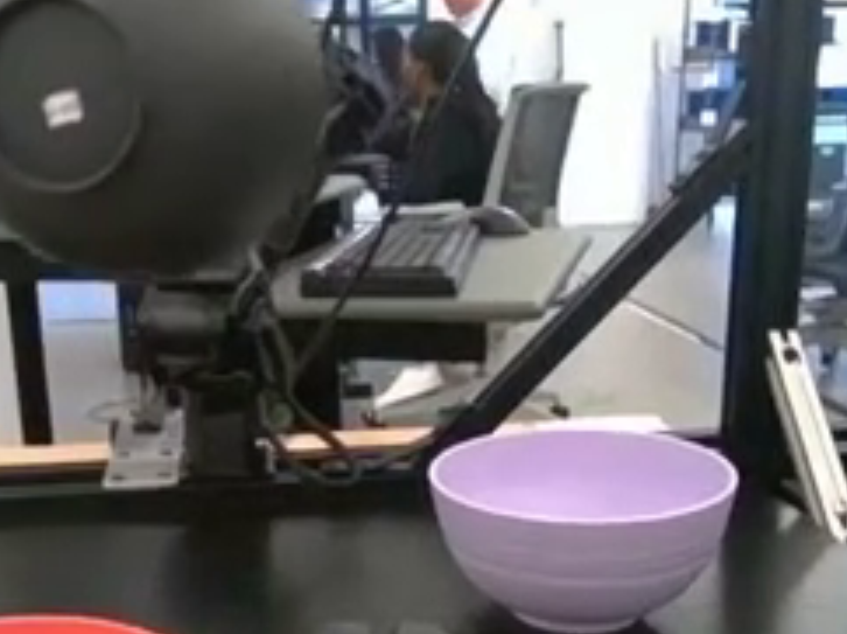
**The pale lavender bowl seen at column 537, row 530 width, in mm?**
131 mm

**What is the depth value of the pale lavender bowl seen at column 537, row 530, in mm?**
516 mm

